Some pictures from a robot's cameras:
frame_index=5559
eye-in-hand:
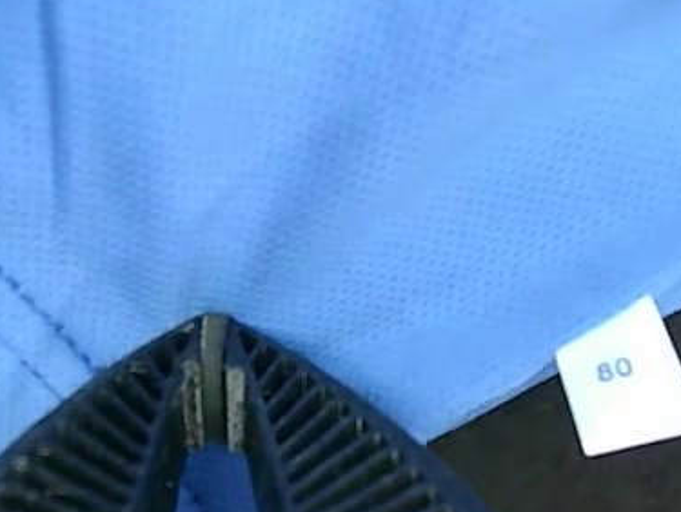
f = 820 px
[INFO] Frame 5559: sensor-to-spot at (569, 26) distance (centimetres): 12.7
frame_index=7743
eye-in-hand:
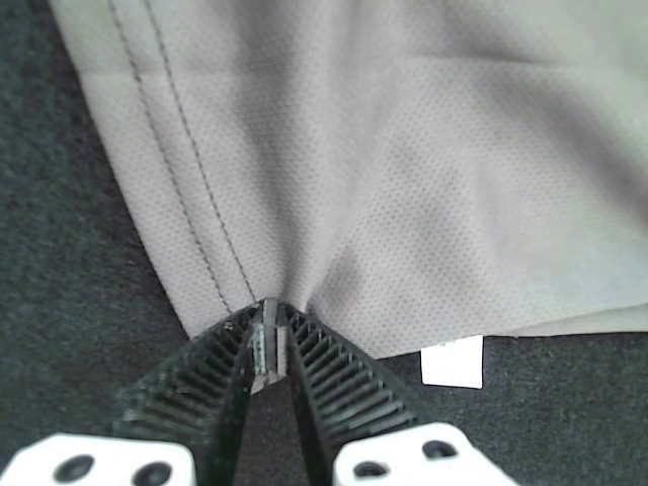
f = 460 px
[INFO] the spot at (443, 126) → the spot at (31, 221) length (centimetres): 13.8
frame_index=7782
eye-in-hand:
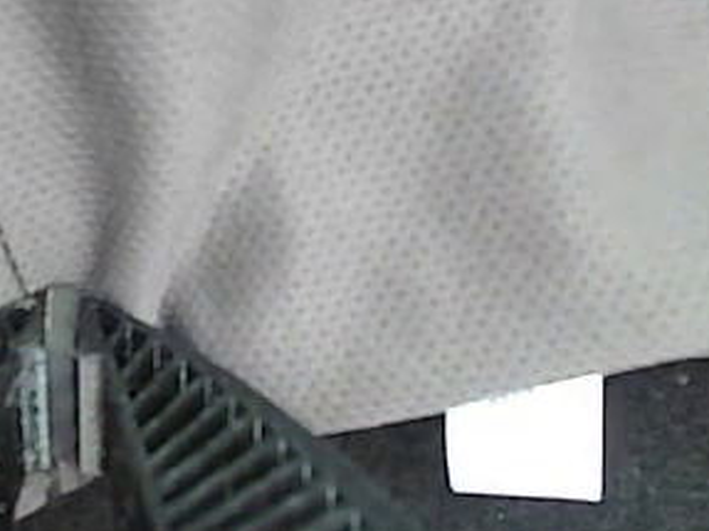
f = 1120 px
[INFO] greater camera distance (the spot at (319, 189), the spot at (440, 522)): spot at (440, 522)
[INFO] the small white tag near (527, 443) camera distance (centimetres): 19.3
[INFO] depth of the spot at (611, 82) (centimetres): 16.8
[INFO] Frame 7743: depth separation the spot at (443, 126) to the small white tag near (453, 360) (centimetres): 3.7
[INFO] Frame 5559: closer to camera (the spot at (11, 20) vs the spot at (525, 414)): spot at (11, 20)
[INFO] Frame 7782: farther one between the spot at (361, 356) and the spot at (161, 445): spot at (361, 356)
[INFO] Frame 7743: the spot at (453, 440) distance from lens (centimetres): 8.5
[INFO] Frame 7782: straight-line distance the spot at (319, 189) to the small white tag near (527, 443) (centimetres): 6.1
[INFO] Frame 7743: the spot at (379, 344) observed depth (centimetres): 16.2
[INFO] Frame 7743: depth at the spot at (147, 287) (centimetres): 15.6
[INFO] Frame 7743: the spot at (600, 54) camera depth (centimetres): 15.6
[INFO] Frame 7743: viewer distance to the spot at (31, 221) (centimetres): 14.8
